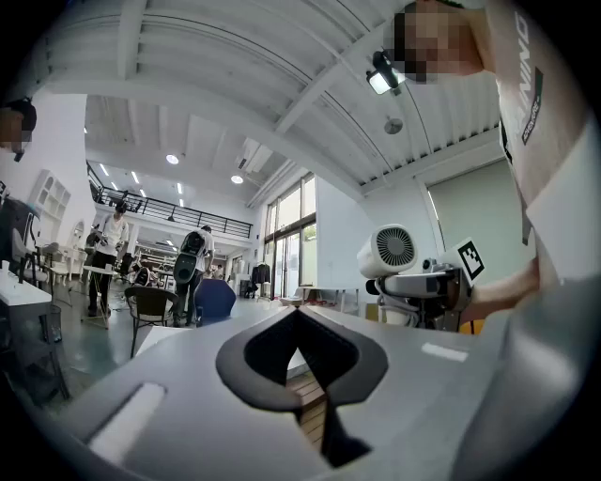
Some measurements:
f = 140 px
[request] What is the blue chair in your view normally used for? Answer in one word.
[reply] Sitting
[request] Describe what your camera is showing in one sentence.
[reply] A bright, high-ceilinged room with people, chairs and tall windows is seen past black gripper fingers, with a white device with a round dark grille and a person's arm on the right.
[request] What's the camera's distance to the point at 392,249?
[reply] 0.16 meters.
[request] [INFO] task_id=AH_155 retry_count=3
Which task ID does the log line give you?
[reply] The task ID is AH_155.
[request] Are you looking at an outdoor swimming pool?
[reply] No, you are looking at the inside of a large room.
